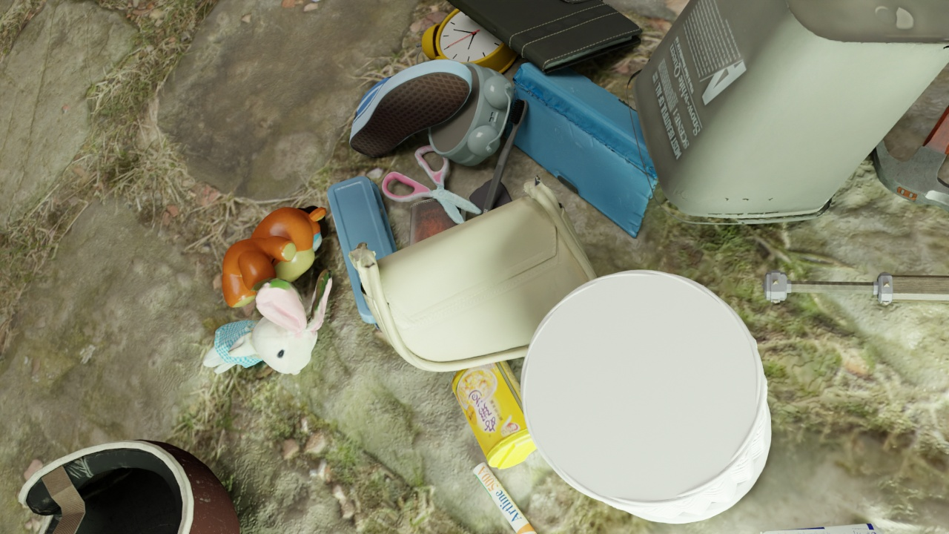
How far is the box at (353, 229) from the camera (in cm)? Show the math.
Edge pixels: (336, 183), (374, 324)
Real size: about 18.7 cm
Size in pixels = sqrt((374 - 336)^2 + (324 - 183)^2) = 146 px
Focal length: about 680 px
Distance from the camera = focal length * real size / size in pixels = 680 * 18.7 / 146 = 87.1 cm
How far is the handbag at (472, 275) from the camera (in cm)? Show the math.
Edge pixels: (377, 325), (584, 250)
Real size: about 22.5 cm
Size in pixels = sqrt((584 - 377)^2 + (325 - 250)^2) = 220 px
Distance from the camera = focal length * real size / size in pixels = 680 * 22.5 / 220 = 69.5 cm
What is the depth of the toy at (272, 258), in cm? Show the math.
Edge pixels: (223, 295), (326, 209)
Real size: about 17.2 cm
Size in pixels = sqrt((326 - 223)^2 + (295 - 209)^2) = 134 px
Distance from the camera = focal length * real size / size in pixels = 680 * 17.2 / 134 = 87.3 cm
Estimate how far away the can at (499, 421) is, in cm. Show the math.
Edge pixels: (473, 367), (519, 463)
Real size: about 11.2 cm
Size in pixels = sqrt((519 - 473)^2 + (463 - 367)^2) = 106 px
Distance from the camera = focal length * real size / size in pixels = 680 * 11.2 / 106 = 71.8 cm
